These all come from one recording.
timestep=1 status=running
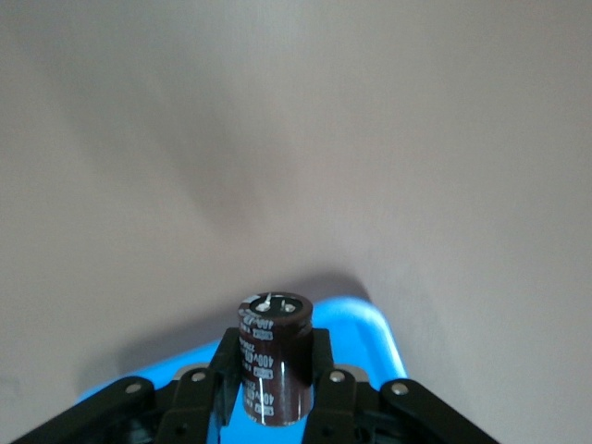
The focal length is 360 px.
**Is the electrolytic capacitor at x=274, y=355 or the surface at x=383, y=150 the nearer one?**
Pretty sure it's the electrolytic capacitor at x=274, y=355.

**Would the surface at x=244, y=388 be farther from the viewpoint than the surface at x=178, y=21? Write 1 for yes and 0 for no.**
0

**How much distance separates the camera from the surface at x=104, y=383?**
Looks like 11.9 inches.

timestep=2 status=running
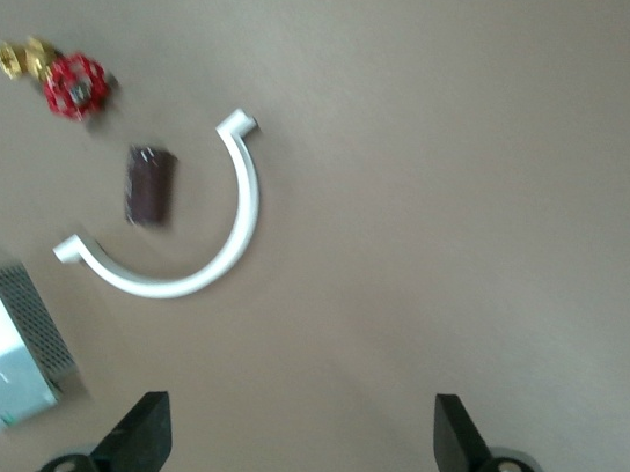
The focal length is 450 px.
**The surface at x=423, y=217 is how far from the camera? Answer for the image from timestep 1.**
Estimated at 10.8 inches.

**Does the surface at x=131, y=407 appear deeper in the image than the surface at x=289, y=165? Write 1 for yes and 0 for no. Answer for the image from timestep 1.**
0

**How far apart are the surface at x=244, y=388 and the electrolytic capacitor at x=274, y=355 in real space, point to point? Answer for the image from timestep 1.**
Somewhere around 0.9 inches.

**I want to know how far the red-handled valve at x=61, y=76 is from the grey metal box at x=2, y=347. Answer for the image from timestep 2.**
roughly 8.8 inches

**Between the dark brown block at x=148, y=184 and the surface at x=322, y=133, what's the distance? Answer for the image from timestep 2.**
Roughly 5.6 inches.

